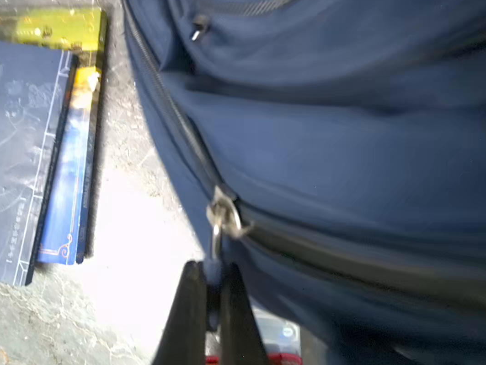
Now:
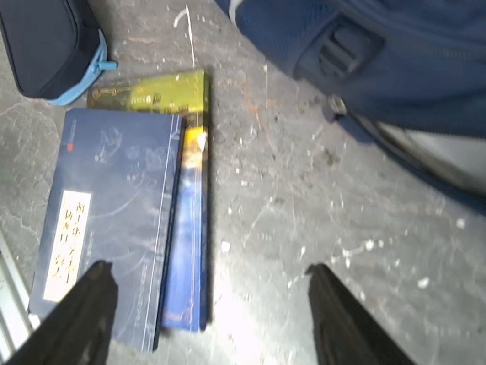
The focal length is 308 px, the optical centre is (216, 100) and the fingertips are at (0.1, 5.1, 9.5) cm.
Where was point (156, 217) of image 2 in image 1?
[37, 156]
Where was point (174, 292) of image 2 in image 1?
[53, 229]
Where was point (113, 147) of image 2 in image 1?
out of view
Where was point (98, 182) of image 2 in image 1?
out of view
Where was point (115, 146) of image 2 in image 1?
out of view
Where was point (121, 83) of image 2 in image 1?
[7, 10]
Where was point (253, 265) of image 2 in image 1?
[135, 202]
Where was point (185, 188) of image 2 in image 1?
[71, 128]
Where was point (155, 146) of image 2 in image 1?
[41, 82]
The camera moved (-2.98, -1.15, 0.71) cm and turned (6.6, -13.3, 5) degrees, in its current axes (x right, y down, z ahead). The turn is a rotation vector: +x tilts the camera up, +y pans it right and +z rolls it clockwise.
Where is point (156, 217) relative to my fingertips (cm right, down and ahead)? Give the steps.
Match in image 1: (37, 156)
Lens distortion: small
With the camera's turn undone = (37, 156) rotated by (-6.6, 13.3, -5) degrees = (125, 198)
Shift in x = 125 - 156 = -31 px
Pixels from centre = 125 - 216 = -91 px
Depth = (focal length * move right - pixels from centre * move ahead) / shift = (308 * (-2.98) - (-91) * 0.71) / (-31) = (-917.84 - (-64.61)) / (-31) = -853.23 / (-31) = 27.5 cm
Right of the camera ≈ -5.3 cm
Down from the camera ≈ 9.8 cm
Offset = (right, down, depth) - fingertips = (-5.3, 9.8, 27.5) - (0.1, 5.1, 9.5) = (-5.4, 4.7, 18.0) cm
Is that point where the fingertips would close? no
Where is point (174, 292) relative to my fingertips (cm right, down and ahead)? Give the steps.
Match in image 1: (53, 229)
Lens distortion: small
With the camera's turn undone = (53, 229) rotated by (-6.6, 13.3, -5) degrees = (142, 270)
Shift in x = 142 - 174 = -32 px
Pixels from centre = 142 - 216 = -74 px
Depth = (focal length * move right - pixels from centre * move ahead) / shift = (308 * (-2.98) - (-74) * 0.71) / (-32) = (-917.84 - (-52.54)) / (-32) = -865.3 / (-32) = 27.0 cm
Right of the camera ≈ -3.7 cm
Down from the camera ≈ 15.7 cm
Offset = (right, down, depth) - fingertips = (-3.7, 15.7, 27.0) - (0.1, 5.1, 9.5) = (-3.8, 10.6, 17.5) cm
Is that point where the fingertips would close? no
